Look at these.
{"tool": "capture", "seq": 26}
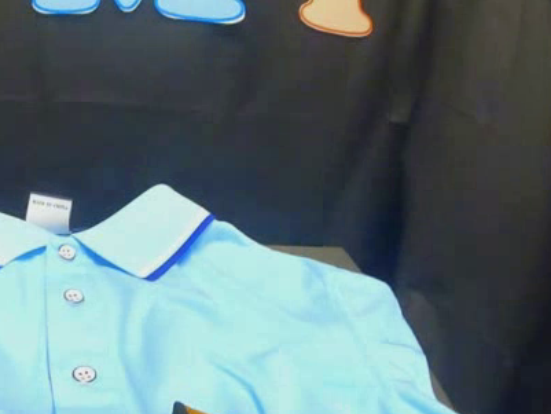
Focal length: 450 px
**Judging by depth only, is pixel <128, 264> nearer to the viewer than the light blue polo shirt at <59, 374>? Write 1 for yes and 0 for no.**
0

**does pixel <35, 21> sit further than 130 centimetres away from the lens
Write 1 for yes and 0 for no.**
0

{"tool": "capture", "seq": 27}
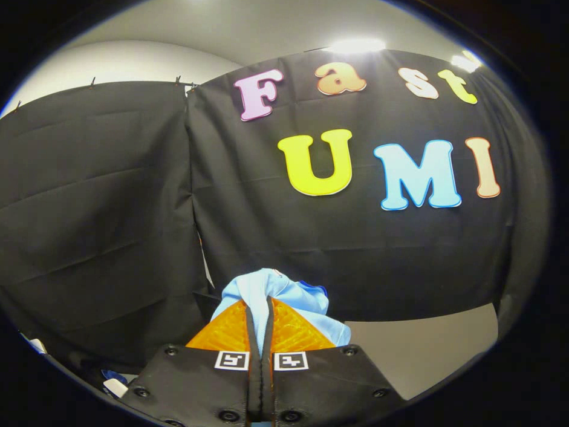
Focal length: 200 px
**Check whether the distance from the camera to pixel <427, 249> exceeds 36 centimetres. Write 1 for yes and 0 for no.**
1

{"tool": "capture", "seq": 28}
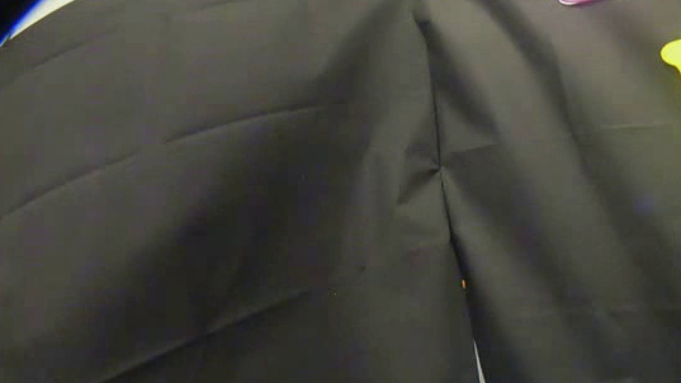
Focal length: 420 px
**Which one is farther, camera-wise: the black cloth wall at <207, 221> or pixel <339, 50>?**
pixel <339, 50>

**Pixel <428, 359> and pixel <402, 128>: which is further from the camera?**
The more distant is pixel <402, 128>.

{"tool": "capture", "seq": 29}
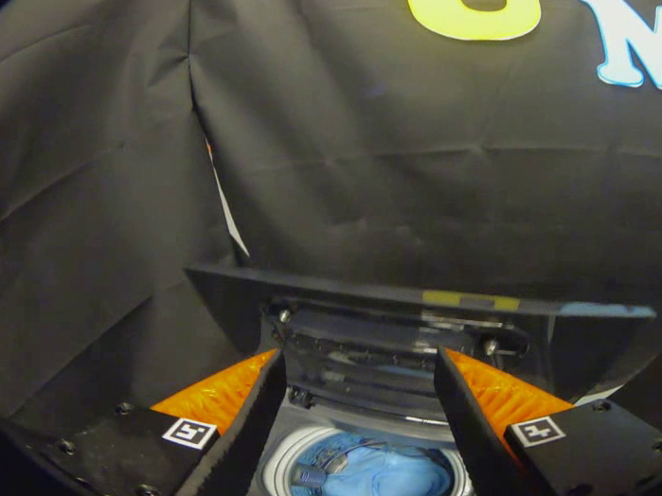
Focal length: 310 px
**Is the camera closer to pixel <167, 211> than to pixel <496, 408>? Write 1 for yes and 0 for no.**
0

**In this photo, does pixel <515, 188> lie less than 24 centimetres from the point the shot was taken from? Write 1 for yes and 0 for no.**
0

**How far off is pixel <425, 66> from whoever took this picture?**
Its depth is about 50.8 centimetres.

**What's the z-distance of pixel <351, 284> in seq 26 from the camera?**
I'd say 28.3 centimetres.

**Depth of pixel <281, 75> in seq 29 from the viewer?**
It's about 56.6 centimetres away.

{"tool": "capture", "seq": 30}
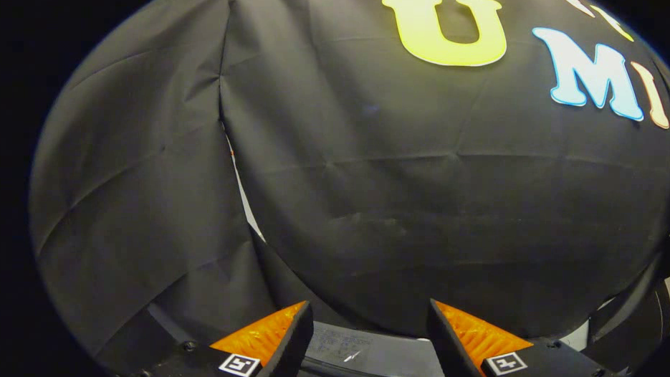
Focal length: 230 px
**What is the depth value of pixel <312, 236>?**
Its depth is about 63.9 centimetres.

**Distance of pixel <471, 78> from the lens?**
Its depth is about 40.9 centimetres.

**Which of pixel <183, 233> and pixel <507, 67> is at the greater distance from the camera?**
Looks like pixel <183, 233>.

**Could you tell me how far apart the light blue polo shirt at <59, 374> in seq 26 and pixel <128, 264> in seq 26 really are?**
approx 9.3 centimetres

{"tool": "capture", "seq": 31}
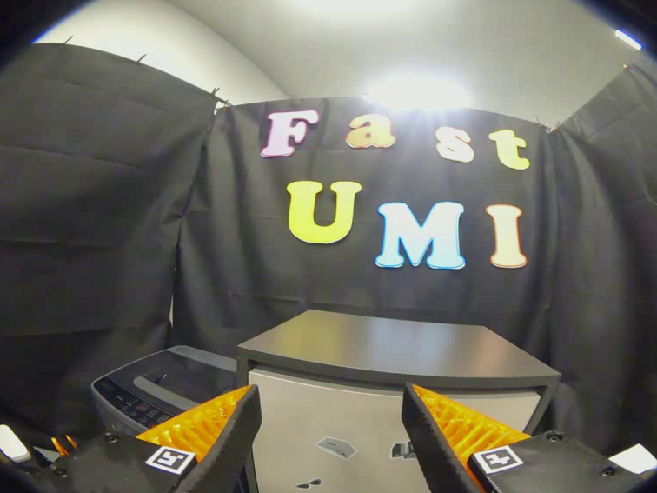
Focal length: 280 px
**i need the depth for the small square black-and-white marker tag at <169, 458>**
Maybe 5.1 centimetres.

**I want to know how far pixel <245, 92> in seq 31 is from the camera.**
Depth: 88.6 centimetres.

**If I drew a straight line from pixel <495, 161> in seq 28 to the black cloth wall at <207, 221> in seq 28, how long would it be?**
Approximately 55.2 centimetres.

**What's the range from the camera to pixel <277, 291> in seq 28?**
That's 69.4 centimetres.

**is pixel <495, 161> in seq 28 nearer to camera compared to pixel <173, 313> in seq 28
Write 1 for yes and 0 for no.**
0

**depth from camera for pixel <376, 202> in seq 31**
Roughly 62.9 centimetres from the viewpoint.

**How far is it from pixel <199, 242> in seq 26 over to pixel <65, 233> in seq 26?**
Approximately 8.4 centimetres.

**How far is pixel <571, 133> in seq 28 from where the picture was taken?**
Maybe 69.9 centimetres.

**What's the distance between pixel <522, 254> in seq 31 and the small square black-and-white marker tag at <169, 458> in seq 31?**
Roughly 71.7 centimetres.

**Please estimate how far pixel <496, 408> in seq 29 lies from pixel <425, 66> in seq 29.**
About 66.1 centimetres.

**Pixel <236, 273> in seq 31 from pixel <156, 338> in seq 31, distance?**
Somewhere around 32.9 centimetres.

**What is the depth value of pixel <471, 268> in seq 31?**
Approximately 57.7 centimetres.

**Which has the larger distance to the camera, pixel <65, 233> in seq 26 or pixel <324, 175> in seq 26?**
Pixel <324, 175> in seq 26, by depth.

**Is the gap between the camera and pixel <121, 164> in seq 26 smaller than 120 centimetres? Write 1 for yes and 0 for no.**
1

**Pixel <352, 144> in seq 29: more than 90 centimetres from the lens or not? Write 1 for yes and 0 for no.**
0

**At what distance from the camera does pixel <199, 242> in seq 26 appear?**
That's 27.8 centimetres.

